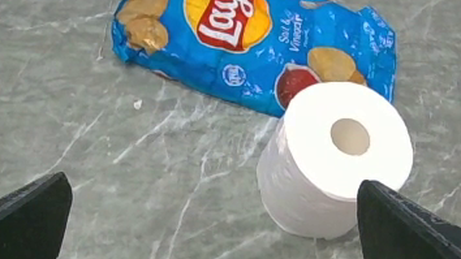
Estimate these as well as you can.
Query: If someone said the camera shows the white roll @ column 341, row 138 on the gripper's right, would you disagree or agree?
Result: agree
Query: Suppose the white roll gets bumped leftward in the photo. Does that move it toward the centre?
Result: yes
